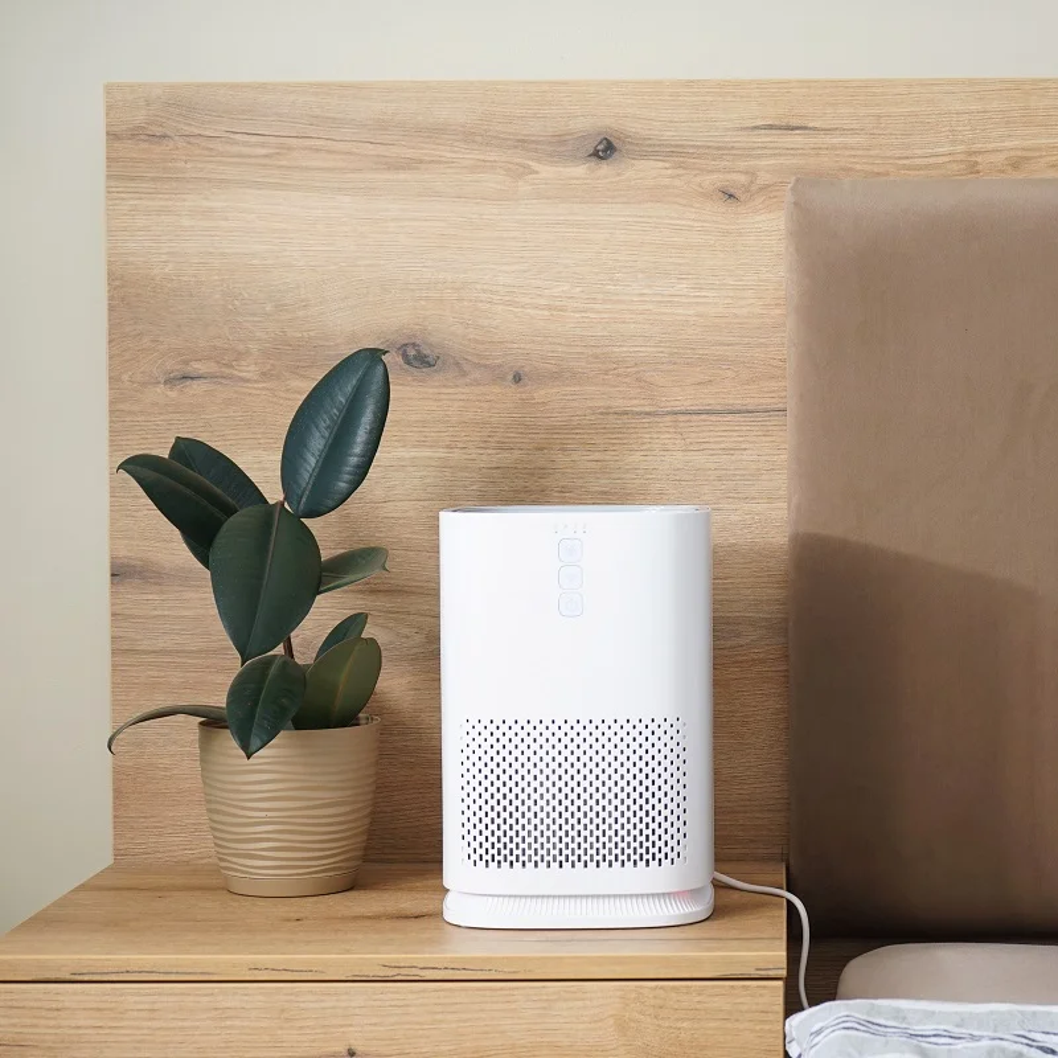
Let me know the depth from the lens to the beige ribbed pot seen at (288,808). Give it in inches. Approximately 54.8 in.
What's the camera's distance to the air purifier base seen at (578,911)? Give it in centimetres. About 133.0 cm.
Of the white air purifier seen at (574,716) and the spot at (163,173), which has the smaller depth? the white air purifier seen at (574,716)
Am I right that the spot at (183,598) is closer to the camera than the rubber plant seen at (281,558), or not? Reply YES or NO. NO
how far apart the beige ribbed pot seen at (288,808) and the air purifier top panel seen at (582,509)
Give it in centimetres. The distance is about 31.8 cm.
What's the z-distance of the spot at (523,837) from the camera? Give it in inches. 52.7 in from the camera.
